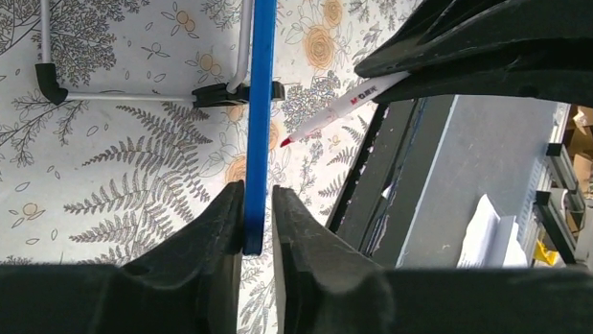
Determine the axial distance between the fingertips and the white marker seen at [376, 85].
3.2in

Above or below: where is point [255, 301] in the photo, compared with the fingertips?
below

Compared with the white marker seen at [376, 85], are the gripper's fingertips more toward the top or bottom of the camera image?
bottom

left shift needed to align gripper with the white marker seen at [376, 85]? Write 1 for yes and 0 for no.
0

